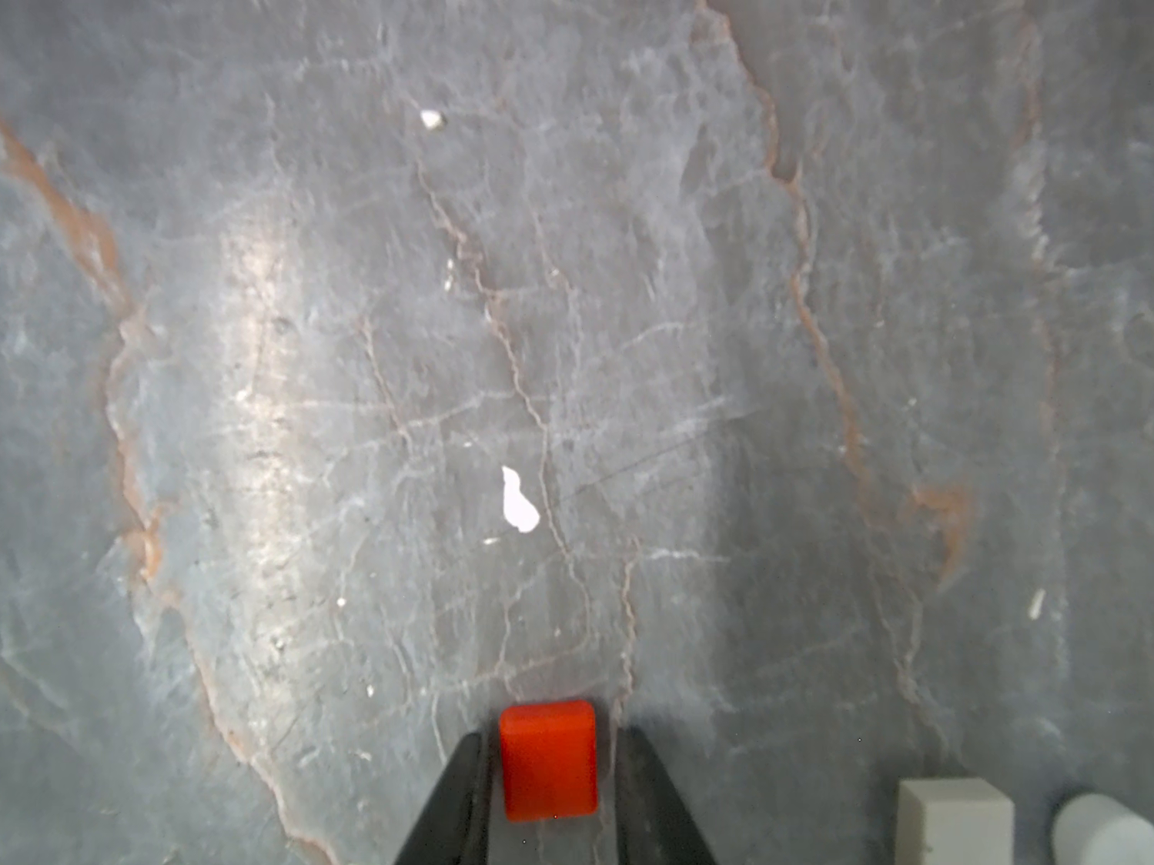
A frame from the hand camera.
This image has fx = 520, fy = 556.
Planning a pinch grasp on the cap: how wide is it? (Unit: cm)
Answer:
1.7 cm.
